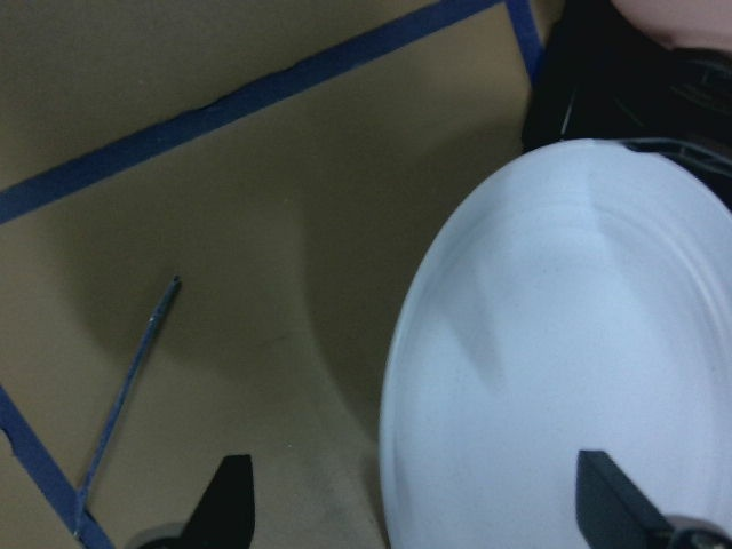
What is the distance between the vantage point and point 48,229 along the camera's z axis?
18.0cm

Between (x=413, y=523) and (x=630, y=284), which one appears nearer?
(x=413, y=523)

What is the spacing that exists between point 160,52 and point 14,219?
0.075 meters

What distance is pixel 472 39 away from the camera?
0.208 meters

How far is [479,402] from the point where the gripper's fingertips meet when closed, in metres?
0.055

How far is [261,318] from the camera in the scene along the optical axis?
0.668ft

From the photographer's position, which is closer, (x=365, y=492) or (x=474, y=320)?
(x=474, y=320)

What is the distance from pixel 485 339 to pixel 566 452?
0.063 m

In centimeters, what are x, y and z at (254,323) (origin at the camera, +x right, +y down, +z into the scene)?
(-4.4, 1.8, 20.3)

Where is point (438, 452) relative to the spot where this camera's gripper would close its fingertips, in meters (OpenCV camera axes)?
(0.014, 0.009, 0.039)

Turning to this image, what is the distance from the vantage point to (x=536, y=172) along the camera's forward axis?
0.192 metres

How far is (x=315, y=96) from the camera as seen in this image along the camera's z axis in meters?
0.196

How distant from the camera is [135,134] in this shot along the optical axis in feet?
0.601

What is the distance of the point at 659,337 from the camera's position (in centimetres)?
22.5

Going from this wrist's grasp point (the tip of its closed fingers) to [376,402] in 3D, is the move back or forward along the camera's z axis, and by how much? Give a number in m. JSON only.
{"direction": "forward", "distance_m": 0.060}

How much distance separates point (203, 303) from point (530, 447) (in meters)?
0.140

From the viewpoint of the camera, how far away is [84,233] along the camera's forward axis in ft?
0.602

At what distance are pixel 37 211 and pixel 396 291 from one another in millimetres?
132

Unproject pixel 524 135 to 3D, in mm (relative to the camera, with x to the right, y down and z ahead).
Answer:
(64, -58, 220)

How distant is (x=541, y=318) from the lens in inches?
8.31

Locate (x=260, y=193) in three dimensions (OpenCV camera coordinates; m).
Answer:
(-0.040, -0.031, 0.196)

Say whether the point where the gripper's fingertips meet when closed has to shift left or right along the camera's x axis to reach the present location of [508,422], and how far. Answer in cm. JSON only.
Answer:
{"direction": "right", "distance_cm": 4.3}

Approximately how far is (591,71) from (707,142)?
0.167ft

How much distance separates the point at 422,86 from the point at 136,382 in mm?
155

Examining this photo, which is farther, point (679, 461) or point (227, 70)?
point (679, 461)
